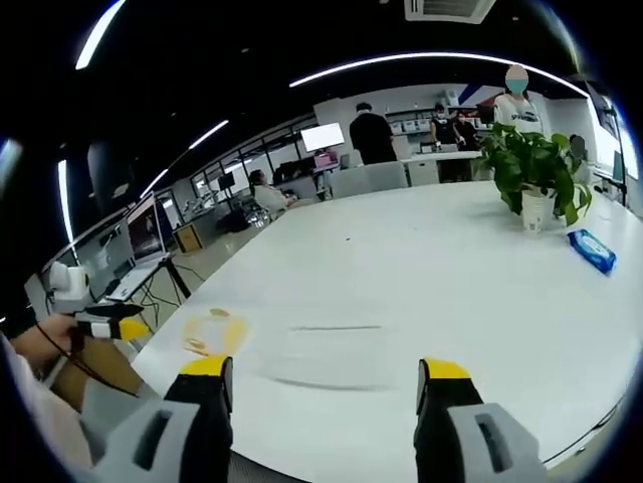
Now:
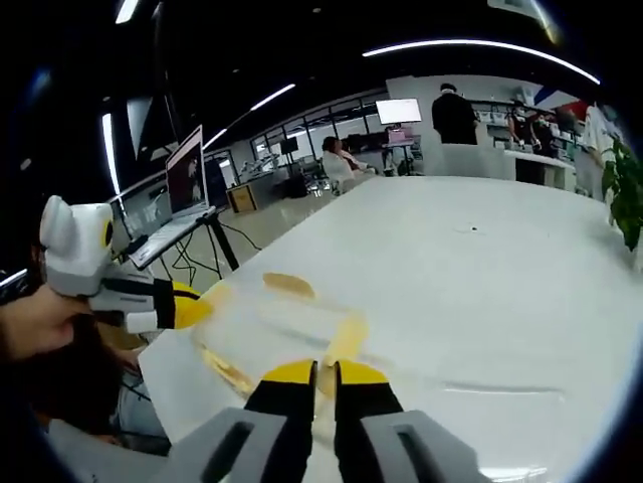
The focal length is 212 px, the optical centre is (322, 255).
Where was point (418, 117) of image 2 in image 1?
[341, 139]
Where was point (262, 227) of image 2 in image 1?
[209, 263]
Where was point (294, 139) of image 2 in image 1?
[231, 174]
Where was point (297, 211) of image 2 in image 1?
[240, 244]
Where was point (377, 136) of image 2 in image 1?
[308, 161]
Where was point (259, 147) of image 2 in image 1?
[199, 184]
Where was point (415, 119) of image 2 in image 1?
[338, 141]
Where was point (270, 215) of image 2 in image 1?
[215, 251]
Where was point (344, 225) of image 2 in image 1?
[261, 253]
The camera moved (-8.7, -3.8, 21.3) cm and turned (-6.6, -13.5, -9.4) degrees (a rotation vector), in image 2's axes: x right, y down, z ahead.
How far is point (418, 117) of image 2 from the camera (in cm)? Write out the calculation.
Match in image 1: (341, 139)
Lens distortion: too large to triangulate
Depth ≈ 217.0 cm
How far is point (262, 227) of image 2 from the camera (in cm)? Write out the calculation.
Match in image 1: (209, 263)
Lens distortion: too large to triangulate
Depth ≈ 287.6 cm
